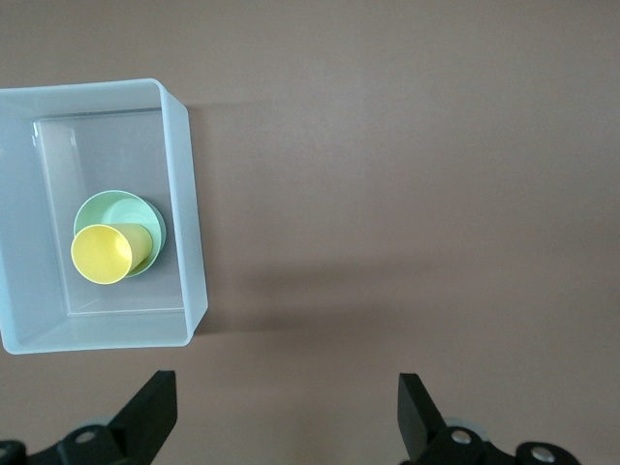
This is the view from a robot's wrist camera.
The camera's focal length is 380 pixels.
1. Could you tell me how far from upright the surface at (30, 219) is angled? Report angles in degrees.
1
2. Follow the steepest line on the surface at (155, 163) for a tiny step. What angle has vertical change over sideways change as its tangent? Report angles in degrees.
1
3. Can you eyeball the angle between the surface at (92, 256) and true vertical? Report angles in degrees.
57
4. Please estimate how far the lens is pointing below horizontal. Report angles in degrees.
82
